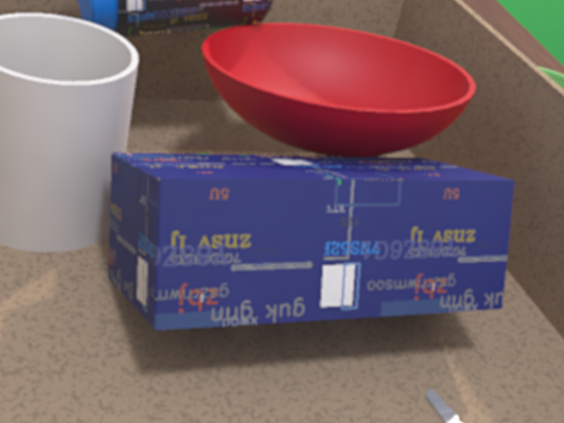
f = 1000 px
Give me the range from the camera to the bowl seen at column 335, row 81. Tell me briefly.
About 63.7 centimeters from the camera.
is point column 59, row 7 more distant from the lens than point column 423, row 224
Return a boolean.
true
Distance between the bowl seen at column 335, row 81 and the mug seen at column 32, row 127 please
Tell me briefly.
Straight line: 21.2 centimeters.
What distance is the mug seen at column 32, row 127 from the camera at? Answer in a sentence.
I'd estimate 49.8 centimeters.
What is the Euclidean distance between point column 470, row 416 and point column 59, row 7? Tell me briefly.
~37.2 centimeters
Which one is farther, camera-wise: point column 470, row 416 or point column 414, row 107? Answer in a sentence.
The farther one is point column 414, row 107.
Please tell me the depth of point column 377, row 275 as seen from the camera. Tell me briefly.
About 47.8 centimeters.
